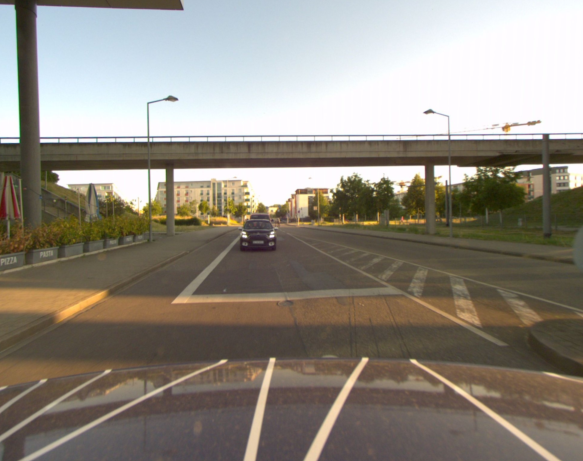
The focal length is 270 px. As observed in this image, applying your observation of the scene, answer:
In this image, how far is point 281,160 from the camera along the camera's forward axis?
19.8 meters

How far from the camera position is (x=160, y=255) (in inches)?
437

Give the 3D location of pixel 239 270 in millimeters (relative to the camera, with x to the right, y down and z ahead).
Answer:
(-1682, 1250, 8664)

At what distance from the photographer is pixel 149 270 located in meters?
8.10

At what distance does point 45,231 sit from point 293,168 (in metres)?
17.7

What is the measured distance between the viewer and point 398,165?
22.4 m

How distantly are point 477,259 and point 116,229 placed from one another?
1524 centimetres

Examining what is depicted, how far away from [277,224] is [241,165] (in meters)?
31.5

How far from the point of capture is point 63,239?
28.9 ft

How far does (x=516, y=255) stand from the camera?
461 inches

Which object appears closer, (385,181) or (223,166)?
(223,166)

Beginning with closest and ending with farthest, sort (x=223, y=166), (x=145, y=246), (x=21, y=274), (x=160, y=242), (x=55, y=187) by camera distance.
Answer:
(x=21, y=274) < (x=145, y=246) < (x=160, y=242) < (x=223, y=166) < (x=55, y=187)

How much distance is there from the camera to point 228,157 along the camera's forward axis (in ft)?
63.1

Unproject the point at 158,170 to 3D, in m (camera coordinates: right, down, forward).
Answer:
(-11.15, -5.01, 21.92)

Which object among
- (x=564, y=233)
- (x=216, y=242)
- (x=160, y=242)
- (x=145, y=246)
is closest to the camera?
(x=145, y=246)

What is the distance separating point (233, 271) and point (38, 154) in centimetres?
969

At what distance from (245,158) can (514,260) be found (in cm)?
1571

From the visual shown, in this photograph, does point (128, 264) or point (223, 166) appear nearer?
point (128, 264)

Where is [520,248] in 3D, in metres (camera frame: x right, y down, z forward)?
(10.72, 0.81, 13.77)

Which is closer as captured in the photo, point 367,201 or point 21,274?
point 21,274

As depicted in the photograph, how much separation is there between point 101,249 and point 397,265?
11.7 m

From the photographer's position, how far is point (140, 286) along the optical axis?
6.66 meters

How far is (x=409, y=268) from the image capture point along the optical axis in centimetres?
901
